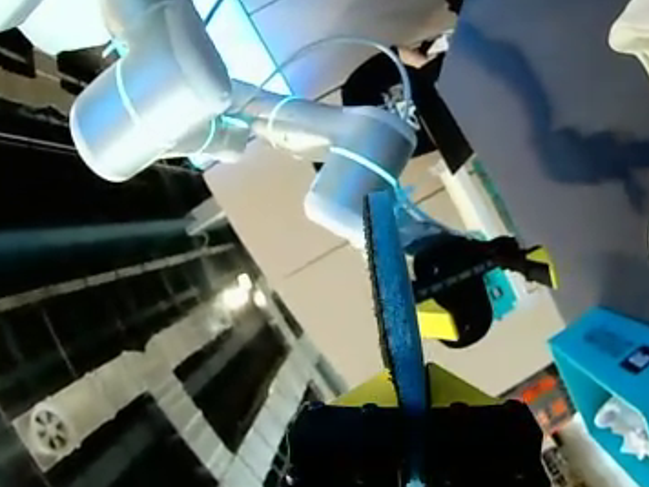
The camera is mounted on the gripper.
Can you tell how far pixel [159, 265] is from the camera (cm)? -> approximately 553.0 centimetres
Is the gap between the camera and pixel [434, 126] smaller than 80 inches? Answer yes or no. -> yes
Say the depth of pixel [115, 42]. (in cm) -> approximately 37.3 centimetres
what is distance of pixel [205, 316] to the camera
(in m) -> approximately 5.908 metres
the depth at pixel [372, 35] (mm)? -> approximately 2122 millimetres
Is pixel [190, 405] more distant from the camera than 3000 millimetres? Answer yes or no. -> yes
